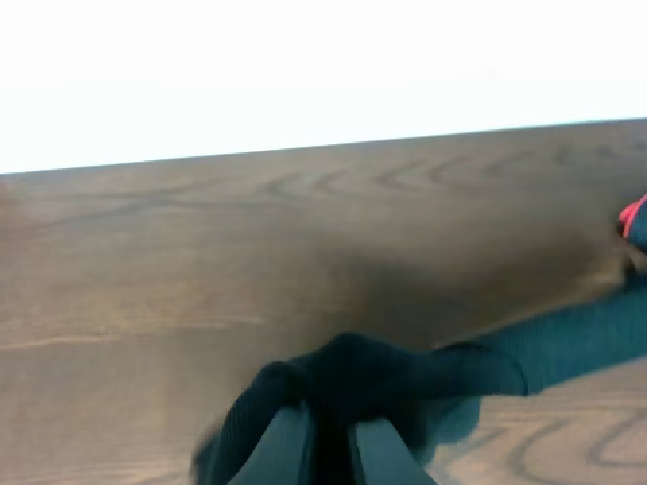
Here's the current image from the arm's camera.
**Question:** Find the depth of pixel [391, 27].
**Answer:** Depth: 0.65 m.

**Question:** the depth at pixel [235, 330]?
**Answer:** 0.63 m or so.

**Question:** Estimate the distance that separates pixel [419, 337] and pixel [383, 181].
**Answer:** About 0.29 m.

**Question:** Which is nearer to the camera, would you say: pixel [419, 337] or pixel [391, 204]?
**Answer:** Pixel [419, 337] sits closer.

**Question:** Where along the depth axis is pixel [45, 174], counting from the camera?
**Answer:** I'd say 0.81 m.

